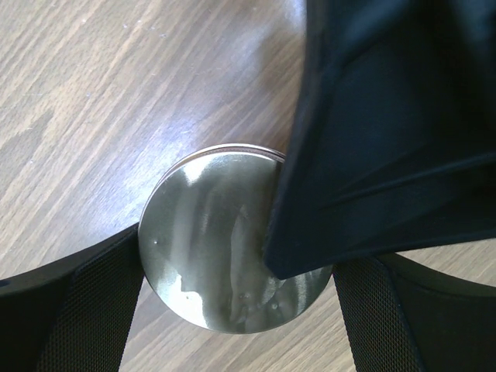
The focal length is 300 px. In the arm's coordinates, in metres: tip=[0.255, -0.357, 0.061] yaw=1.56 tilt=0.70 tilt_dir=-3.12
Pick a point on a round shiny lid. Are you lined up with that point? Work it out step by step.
Round shiny lid: pixel (204, 222)
Spot straight below the gripper: (237, 227)
Offset right in the image ≈ -0.011 m
Offset up in the image ≈ 0.011 m
Image right, in the arm's axes = (cos(yaw), sin(yaw)) = (cos(1.56), sin(1.56)) = (0.011, 1.000)
Image up, in the arm's axes = (-sin(yaw), cos(yaw)) = (-1.000, 0.011)
Move = offset right · image right + offset up · image up = -0.011 · (0.011, 1.000) + 0.011 · (-1.000, 0.011) = (-0.011, -0.011) m
New position = tip + move = (0.255, -0.357) + (-0.011, -0.011) = (0.244, -0.368) m
Length of the move = √((-0.011)² + (-0.011)²) = 0.016 m
Lined up (within 0.02 m)? 0.016 < 0.02, so yes
